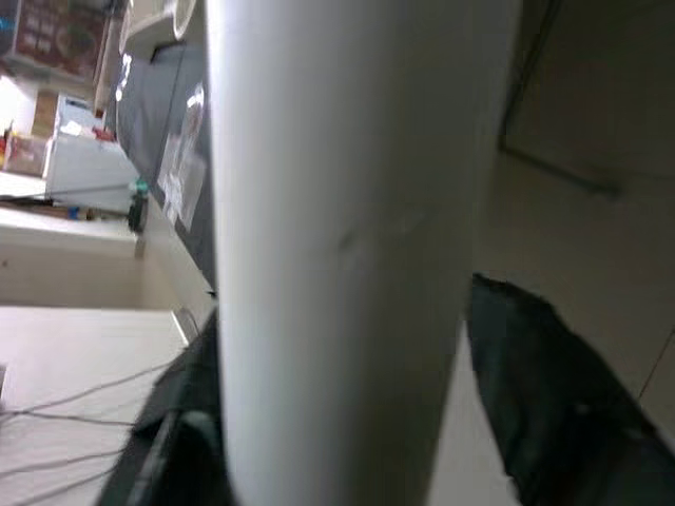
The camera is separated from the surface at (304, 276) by 6 centimeters.
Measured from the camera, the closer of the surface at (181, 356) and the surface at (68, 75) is the surface at (181, 356).
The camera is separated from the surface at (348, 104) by 6 centimeters.
